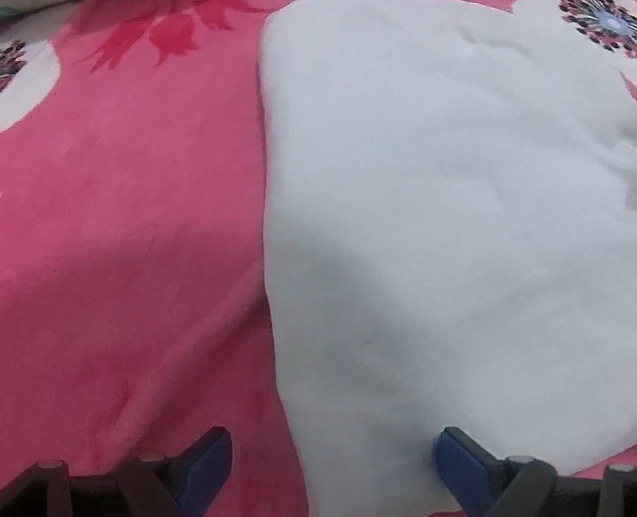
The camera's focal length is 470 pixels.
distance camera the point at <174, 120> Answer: Somewhere near 253mm.
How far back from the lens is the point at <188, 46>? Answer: It's roughly 297mm from the lens.
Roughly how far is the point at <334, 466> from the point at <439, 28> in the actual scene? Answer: Just about 251mm.
